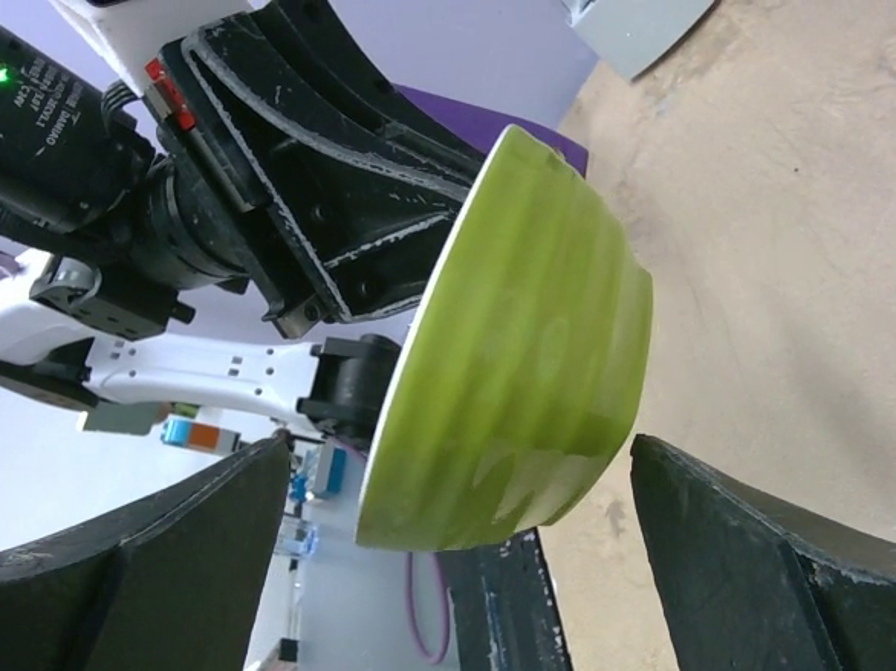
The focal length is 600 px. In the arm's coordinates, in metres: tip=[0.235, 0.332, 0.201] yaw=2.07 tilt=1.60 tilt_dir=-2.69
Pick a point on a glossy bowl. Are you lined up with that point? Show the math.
Glossy bowl: at (512, 401)
Where the gripper would land if it went straight down: (893, 598)
Offset right in the picture ≈ 0.039 m (measured parallel to the ground, though from here the point appears left of the landing spot)
Offset up in the picture ≈ -0.018 m (measured parallel to the ground, though from here the point appears above the landing spot)
Picture right, in the arm's axes = (cos(yaw), sin(yaw)) = (cos(2.07), sin(2.07)) = (-0.479, 0.878)
Picture up, in the arm's axes = (-sin(yaw), cos(yaw)) = (-0.878, -0.479)
Move = offset right * picture right + offset up * picture up = 0.039 * (-0.479, 0.878) + (-0.018) * (-0.878, -0.479) = (-0.003, 0.043) m
Target = tip + move = (0.235, 0.332) + (-0.003, 0.043) = (0.232, 0.375) m
Distance to move = sqrt((-0.003)^2 + 0.043^2) = 0.043 m
Lined up (within 0.02 m)? 0.043 >= 0.02, so no
